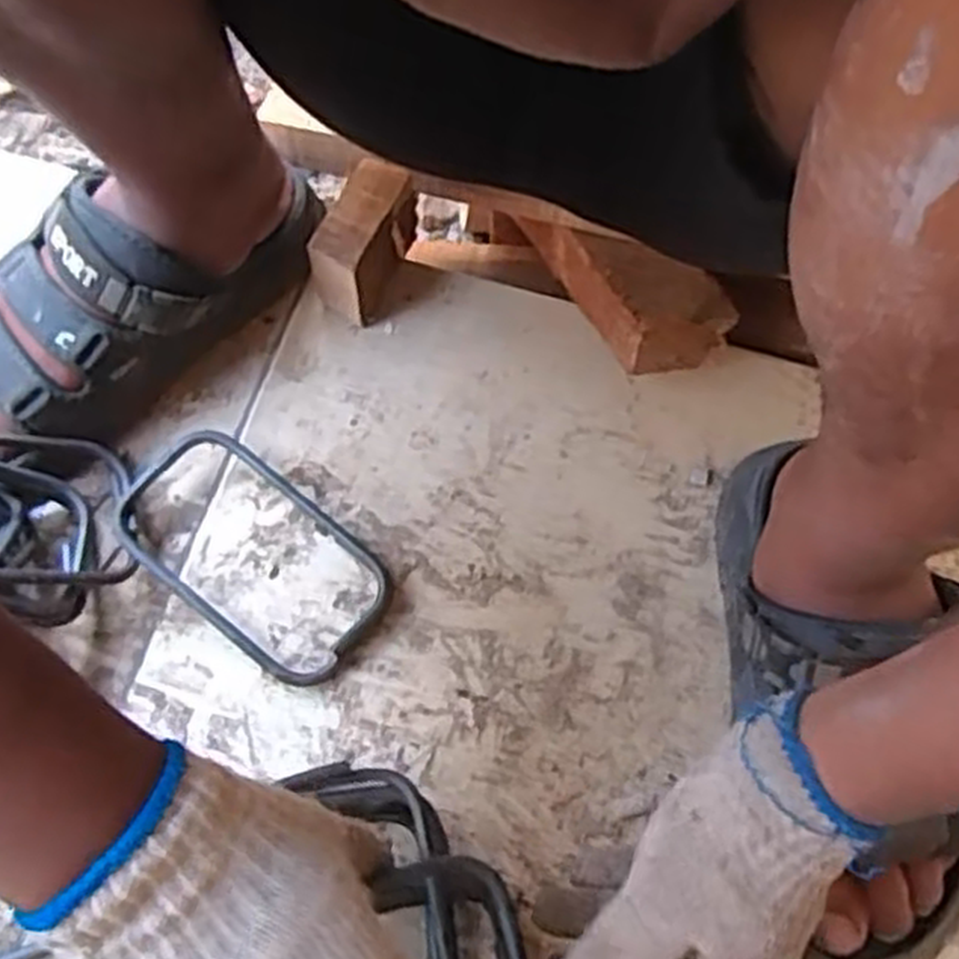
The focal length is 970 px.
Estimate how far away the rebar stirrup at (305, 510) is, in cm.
51.5
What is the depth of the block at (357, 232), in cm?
56.7
